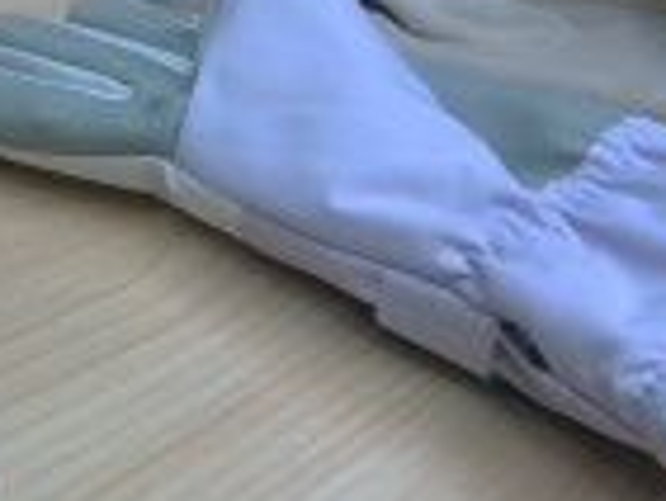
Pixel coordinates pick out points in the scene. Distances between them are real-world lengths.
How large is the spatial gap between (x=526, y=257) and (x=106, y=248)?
0.346 feet

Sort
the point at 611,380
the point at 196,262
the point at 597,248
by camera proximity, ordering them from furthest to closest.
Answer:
the point at 196,262, the point at 597,248, the point at 611,380

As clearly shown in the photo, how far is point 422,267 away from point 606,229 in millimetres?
36

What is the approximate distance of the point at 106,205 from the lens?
0.262 m

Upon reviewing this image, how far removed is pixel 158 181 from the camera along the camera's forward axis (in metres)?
0.246

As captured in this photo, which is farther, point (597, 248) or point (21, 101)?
point (21, 101)

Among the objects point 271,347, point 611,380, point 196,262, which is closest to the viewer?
point 611,380

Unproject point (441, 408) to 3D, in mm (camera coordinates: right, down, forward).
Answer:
(21, 31, 200)

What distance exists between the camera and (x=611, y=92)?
32.1cm

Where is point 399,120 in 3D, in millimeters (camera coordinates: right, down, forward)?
(14, -28, 219)

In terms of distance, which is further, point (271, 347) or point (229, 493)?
point (271, 347)

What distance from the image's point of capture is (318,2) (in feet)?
0.807

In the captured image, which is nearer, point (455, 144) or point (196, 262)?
point (455, 144)

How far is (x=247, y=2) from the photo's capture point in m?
0.249

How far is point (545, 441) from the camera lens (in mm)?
193

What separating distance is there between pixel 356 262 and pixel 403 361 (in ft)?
0.075

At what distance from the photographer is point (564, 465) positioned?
0.614 feet

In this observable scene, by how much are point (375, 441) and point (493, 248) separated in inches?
1.67

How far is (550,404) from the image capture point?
0.623ft

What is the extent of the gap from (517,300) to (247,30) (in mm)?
101

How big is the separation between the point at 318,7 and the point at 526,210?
79 millimetres

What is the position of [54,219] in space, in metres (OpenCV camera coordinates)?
(-0.068, -0.007, 0.255)

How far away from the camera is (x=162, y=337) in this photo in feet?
0.708
